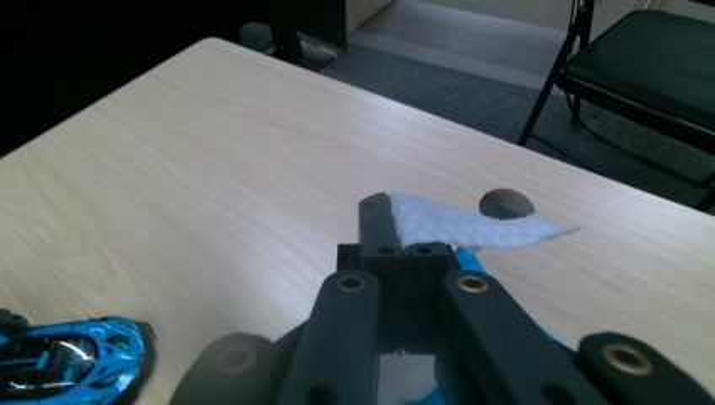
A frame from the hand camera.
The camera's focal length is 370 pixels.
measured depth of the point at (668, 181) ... 1115mm.
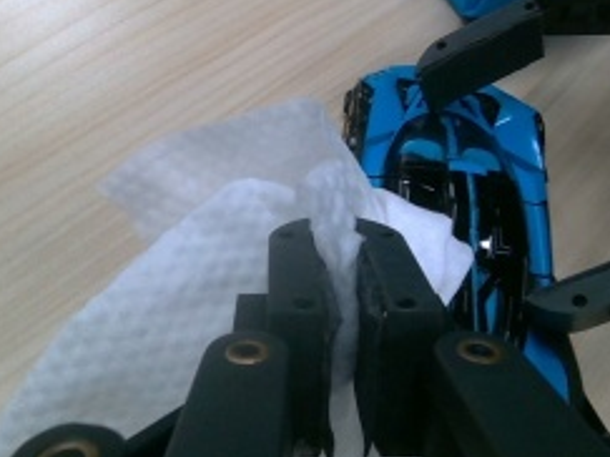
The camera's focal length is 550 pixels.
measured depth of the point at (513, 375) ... 64mm.
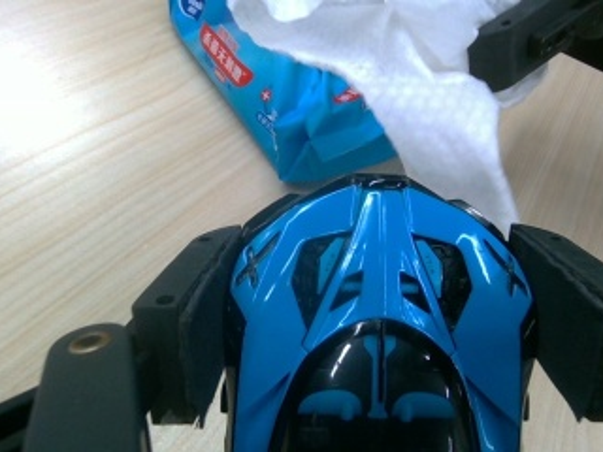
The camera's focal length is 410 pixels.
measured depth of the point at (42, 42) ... 279mm.
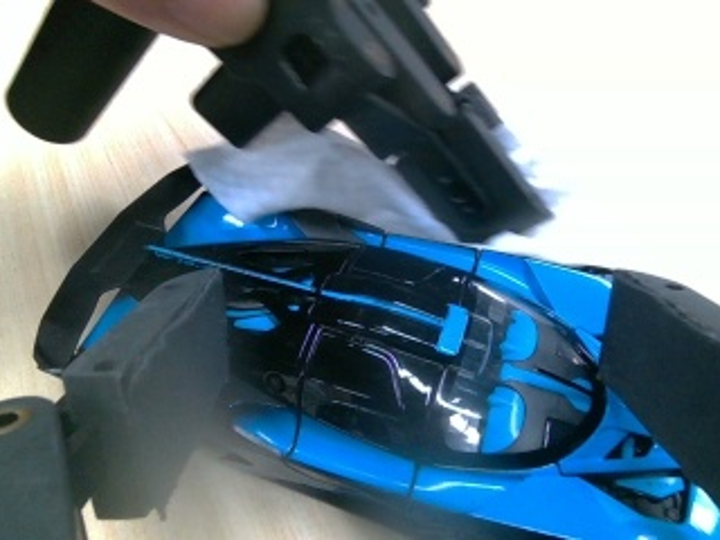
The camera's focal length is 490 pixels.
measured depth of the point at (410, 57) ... 96mm.
